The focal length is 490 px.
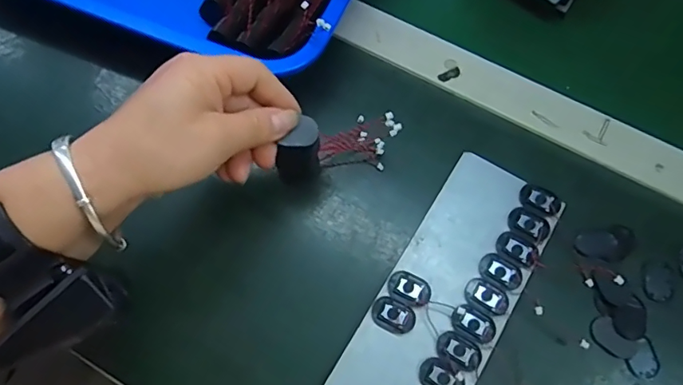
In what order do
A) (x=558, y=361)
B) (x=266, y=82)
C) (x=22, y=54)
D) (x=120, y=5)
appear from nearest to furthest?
1. (x=266, y=82)
2. (x=558, y=361)
3. (x=22, y=54)
4. (x=120, y=5)

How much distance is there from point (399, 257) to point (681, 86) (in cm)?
35.3

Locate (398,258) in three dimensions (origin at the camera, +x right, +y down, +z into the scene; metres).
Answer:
(0.039, 0.045, 0.336)

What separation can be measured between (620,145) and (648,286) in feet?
0.340

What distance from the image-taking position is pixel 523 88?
0.382 metres

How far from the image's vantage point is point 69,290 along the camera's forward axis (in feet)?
0.806

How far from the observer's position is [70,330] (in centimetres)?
24.8

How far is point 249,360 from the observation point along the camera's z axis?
32.1 cm

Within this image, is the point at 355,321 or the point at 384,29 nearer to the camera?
the point at 355,321

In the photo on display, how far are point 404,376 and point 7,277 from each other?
0.747 ft

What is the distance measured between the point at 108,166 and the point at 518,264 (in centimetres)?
25.6

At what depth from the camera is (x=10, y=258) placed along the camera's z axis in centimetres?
23.8

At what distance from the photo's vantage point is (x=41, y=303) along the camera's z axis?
249 millimetres

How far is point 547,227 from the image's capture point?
0.339 meters

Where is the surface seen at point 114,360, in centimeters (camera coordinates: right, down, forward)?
(-14.3, 10.6, 30.9)

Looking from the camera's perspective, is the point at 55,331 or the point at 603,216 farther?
the point at 603,216

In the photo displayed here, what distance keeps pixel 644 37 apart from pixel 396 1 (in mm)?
240

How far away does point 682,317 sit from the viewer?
1.066 ft

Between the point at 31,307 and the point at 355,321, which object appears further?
the point at 355,321

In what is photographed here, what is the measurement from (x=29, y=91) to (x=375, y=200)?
11.72 inches

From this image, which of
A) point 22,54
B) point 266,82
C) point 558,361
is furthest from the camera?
point 22,54

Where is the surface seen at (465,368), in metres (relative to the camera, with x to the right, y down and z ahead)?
(0.077, 0.110, 0.306)

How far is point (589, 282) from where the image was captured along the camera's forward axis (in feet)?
1.084
